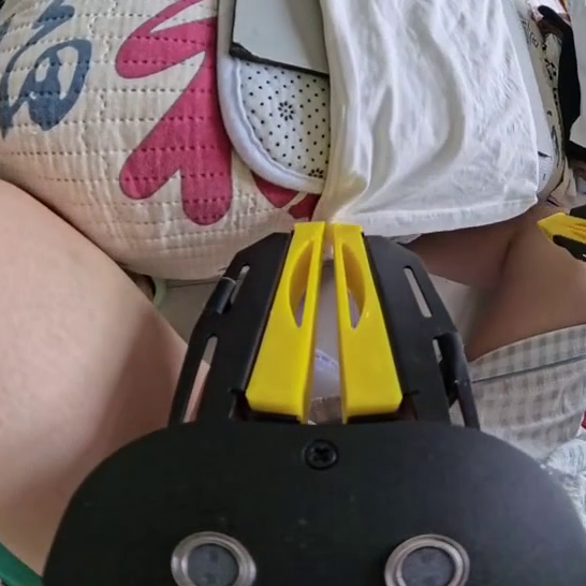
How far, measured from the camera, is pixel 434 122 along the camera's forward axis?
0.554 feet

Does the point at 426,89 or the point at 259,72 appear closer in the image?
the point at 259,72

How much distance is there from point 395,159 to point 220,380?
0.158 m

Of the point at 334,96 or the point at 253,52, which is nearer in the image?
the point at 253,52

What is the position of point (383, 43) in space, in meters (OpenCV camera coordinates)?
(0.055, -0.153, 0.138)

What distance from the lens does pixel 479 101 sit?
17.8cm

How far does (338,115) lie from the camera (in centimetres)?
14.4

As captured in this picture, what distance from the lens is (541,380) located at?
28.2cm

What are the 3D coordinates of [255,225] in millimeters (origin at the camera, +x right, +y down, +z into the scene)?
(-23, -40, 181)

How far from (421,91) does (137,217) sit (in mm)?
195

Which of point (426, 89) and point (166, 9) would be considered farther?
point (426, 89)

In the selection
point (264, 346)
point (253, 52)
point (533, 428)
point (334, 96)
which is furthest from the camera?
point (533, 428)

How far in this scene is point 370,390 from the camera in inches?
2.69

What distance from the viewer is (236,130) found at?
5.13 inches

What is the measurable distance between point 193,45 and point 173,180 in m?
0.070

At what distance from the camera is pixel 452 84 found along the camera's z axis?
16.7 centimetres

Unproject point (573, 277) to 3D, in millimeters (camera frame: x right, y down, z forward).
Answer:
(361, 4, 286)

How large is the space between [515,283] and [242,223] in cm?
38.3

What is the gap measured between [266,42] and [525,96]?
27.9 centimetres

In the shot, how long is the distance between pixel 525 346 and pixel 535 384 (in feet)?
0.165

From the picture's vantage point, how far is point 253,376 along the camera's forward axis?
7.4 centimetres

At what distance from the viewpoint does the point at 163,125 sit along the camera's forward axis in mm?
119

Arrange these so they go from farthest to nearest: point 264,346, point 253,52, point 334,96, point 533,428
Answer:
point 533,428
point 334,96
point 253,52
point 264,346
